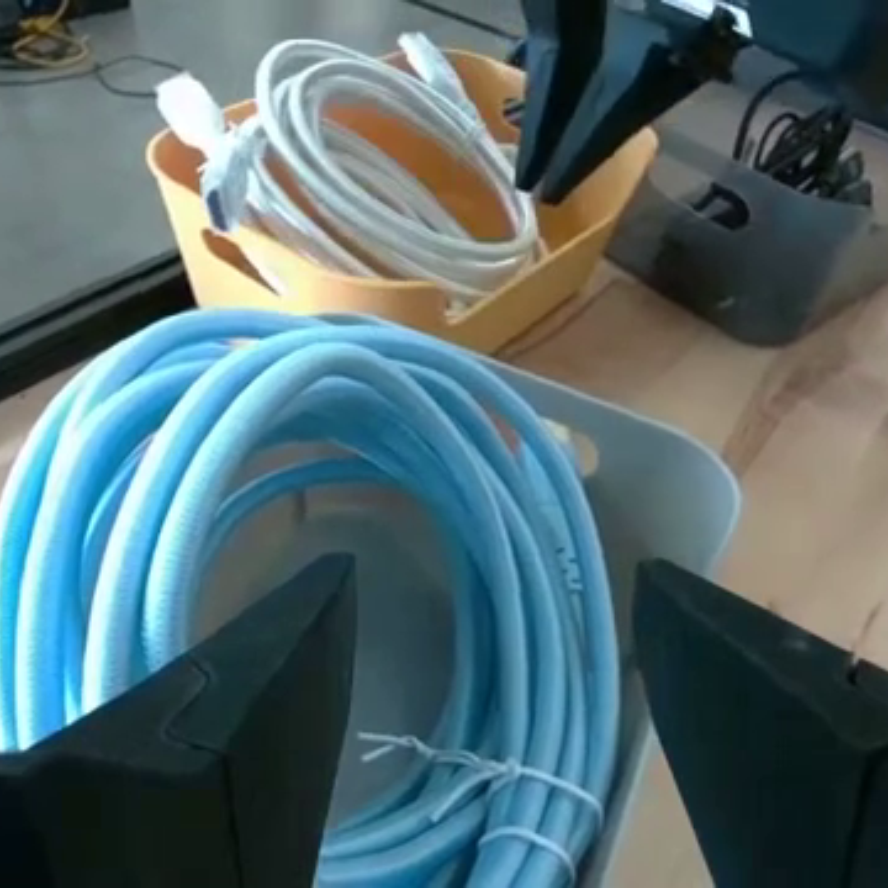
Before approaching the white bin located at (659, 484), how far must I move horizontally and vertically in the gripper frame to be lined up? Go 2.2 inches right and 1.2 inches down.
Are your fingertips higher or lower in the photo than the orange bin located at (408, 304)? The fingertips are lower in the photo.
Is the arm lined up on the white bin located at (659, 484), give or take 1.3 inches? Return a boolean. False
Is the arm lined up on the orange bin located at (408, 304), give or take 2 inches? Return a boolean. True
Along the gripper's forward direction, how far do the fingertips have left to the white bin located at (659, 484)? Around 4.3 inches to go.
